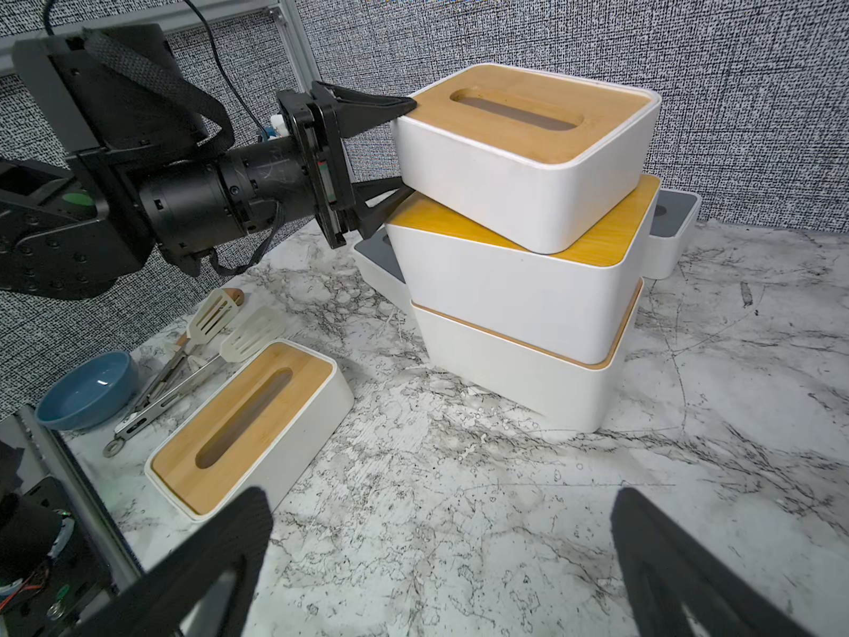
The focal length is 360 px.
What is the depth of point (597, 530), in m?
0.294
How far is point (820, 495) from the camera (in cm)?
28.0
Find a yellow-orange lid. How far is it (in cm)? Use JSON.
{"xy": [599, 248], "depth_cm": 24.0}
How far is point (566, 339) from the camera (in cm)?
28.6
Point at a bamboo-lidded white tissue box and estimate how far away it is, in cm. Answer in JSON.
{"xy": [521, 147], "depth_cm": 22.2}
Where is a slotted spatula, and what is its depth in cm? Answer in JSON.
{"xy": [262, 328], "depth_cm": 58.3}
